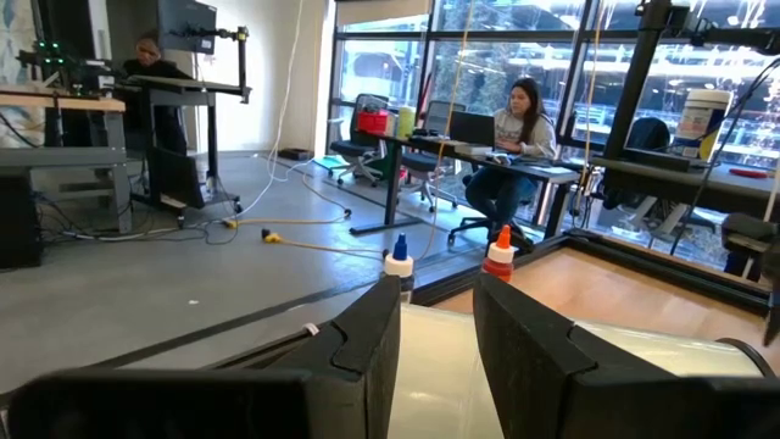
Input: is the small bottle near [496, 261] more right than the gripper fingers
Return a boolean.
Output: true
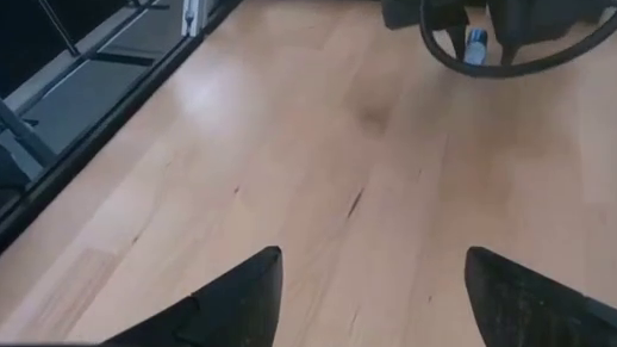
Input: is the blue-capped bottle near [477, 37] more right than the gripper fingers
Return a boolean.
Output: true
